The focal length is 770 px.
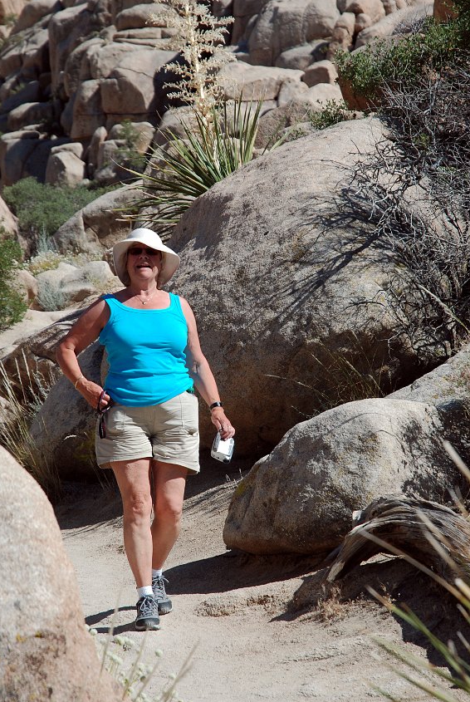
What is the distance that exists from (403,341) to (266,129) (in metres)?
13.6

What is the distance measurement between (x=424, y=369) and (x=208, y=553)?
2.15m

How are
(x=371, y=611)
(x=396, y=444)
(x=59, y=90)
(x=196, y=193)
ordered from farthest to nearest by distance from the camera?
(x=59, y=90) → (x=196, y=193) → (x=396, y=444) → (x=371, y=611)

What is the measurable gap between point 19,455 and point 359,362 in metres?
3.56

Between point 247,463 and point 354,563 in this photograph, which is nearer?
point 354,563

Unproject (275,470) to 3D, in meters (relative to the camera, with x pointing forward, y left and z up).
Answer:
(4.71, -0.24, -0.73)

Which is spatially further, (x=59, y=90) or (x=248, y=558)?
(x=59, y=90)

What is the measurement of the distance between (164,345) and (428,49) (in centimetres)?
677

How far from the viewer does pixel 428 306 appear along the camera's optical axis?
596 cm

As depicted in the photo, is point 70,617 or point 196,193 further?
point 196,193

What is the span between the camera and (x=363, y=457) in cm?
440

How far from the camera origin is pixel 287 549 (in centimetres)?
468

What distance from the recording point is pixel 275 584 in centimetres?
449

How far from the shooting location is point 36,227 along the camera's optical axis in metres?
23.2

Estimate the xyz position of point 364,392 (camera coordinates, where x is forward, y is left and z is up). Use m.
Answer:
(5.84, -0.97, -0.31)

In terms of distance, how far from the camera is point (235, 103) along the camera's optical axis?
10.0 meters

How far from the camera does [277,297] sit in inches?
243

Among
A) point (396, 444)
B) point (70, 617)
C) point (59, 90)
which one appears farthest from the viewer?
point (59, 90)

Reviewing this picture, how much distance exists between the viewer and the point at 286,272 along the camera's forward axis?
245 inches

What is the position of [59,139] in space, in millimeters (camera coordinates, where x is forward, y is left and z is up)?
(34736, 7972, 9574)

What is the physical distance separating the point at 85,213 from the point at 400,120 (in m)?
12.0

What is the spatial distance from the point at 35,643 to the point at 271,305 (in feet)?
14.3

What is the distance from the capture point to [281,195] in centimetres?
672
